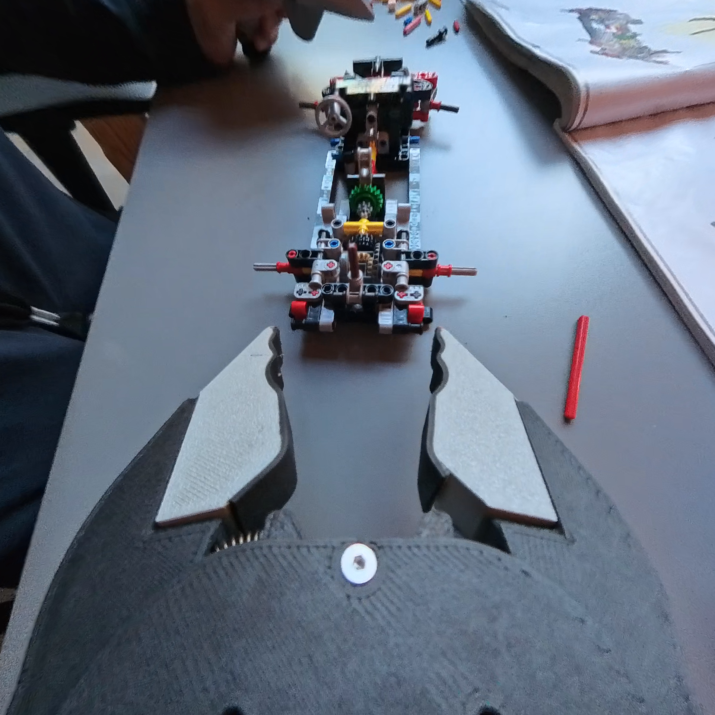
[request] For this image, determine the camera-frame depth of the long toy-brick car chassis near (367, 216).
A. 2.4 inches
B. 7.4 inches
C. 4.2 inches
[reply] B
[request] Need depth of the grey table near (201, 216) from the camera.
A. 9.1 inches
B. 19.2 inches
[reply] A
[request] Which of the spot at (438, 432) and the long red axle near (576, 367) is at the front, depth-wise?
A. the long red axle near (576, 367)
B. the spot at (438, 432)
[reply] B
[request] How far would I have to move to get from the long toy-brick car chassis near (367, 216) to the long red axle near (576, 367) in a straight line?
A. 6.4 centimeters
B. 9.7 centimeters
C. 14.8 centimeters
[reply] C
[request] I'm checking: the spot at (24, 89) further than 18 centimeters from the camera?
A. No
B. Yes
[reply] B
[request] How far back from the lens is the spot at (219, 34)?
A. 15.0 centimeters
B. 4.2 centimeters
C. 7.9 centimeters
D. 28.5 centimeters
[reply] D
